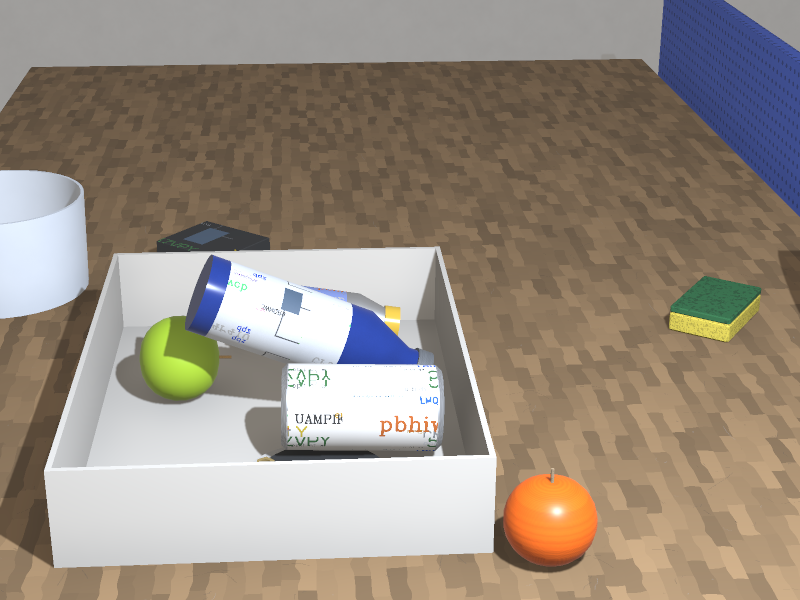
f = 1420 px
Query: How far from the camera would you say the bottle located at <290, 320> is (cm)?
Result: approximately 109.4 cm
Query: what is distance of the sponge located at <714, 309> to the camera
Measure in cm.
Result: approximately 131.5 cm
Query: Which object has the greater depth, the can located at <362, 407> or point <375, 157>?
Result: point <375, 157>
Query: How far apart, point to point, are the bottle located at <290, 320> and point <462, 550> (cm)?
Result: approximately 23.2 cm
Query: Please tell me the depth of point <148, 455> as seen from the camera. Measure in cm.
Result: approximately 110.1 cm
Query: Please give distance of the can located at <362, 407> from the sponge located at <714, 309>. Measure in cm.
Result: approximately 41.7 cm
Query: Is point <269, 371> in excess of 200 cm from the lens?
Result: no
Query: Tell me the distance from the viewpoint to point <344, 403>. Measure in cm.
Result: approximately 105.5 cm
